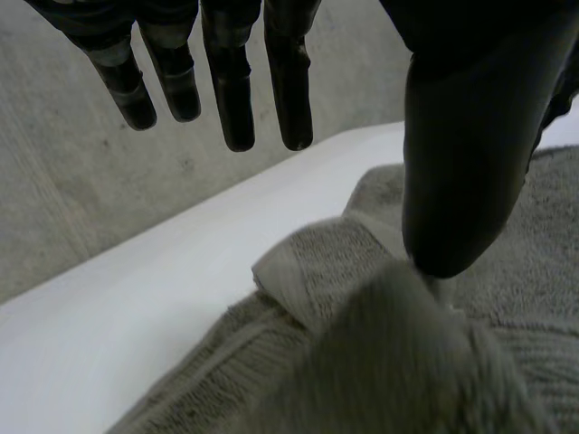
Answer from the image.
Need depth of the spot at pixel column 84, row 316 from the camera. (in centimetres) The estimated depth of the spot at pixel column 84, row 316 from the camera is 38.7cm.
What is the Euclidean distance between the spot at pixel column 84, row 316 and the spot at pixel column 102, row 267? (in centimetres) The direct distance between the spot at pixel column 84, row 316 and the spot at pixel column 102, row 267 works out to 12.3cm.
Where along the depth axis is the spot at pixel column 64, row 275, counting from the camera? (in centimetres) From the viewpoint of this photo, the spot at pixel column 64, row 275 is 50.6cm away.
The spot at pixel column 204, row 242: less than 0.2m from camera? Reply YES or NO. NO
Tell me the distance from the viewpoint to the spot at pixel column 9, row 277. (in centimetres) The distance between the lens and the spot at pixel column 9, row 277 is 47.6cm.
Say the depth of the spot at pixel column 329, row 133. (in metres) Relative to the camera, the spot at pixel column 329, row 133 sits at a depth of 0.885m.
